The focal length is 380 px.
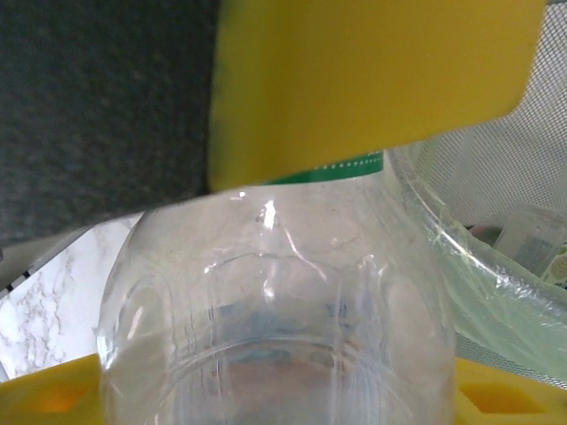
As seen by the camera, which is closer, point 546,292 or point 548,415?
point 548,415

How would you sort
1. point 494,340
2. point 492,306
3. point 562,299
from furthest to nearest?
point 494,340, point 492,306, point 562,299

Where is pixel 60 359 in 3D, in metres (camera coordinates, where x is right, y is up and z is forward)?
(-0.288, -0.190, 0.470)

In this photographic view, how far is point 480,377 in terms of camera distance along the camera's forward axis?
0.235 feet

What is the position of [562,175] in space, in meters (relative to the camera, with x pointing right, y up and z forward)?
(0.273, 0.036, 0.369)

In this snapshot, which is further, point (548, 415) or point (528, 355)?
point (528, 355)

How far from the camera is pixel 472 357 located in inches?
10.07

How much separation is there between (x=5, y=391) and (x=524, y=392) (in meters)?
0.094

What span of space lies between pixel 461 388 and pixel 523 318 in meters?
0.113

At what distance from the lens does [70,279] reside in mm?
544

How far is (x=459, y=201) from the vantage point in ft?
1.393

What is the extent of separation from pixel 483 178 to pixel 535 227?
71mm

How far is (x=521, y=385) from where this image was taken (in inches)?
2.74

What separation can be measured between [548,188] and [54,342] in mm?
619

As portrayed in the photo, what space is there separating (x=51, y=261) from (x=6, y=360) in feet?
0.491

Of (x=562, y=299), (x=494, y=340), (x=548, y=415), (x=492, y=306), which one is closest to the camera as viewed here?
(x=548, y=415)

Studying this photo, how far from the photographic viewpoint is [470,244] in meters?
0.164

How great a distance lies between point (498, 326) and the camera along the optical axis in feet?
0.592

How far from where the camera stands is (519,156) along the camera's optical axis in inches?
14.75

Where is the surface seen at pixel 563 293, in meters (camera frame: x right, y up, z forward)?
(0.109, -0.031, 0.145)

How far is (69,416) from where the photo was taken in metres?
0.058

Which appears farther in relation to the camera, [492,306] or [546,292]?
[492,306]

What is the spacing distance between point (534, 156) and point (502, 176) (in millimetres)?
36
